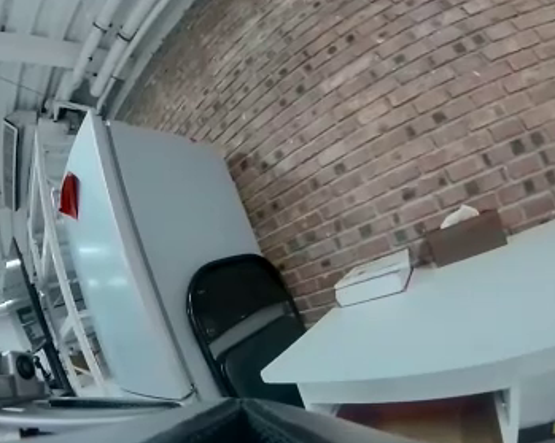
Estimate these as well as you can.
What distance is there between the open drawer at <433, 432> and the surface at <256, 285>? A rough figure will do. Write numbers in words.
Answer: Twenty-four inches
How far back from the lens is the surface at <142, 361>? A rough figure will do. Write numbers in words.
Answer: Twenty-one inches
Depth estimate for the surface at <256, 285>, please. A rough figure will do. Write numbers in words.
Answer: Thirty inches
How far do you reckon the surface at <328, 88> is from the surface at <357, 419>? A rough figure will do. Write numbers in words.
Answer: Forty-two inches
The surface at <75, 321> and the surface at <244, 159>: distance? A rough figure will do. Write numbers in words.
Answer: Forty inches
